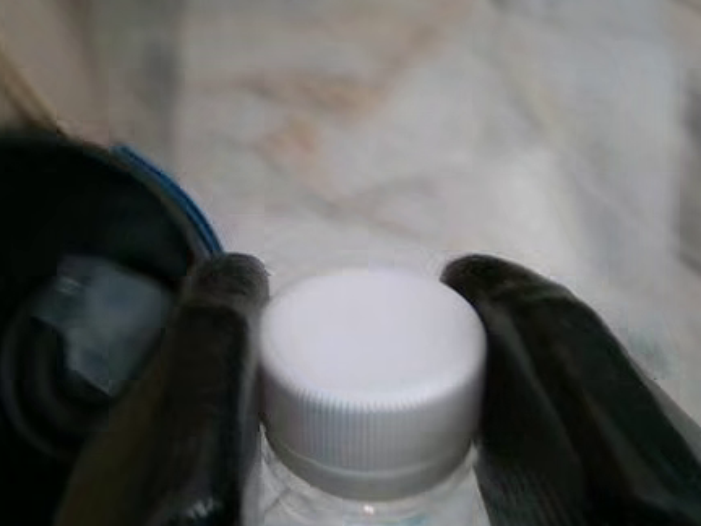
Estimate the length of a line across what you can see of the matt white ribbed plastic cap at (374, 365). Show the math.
Real span ≈ 3.0 cm
Opposite edges: (374, 270), (374, 502)
Span in the image = 502 − 270 = 232 px
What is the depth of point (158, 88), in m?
0.82
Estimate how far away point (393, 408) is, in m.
0.07
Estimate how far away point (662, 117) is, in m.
0.81
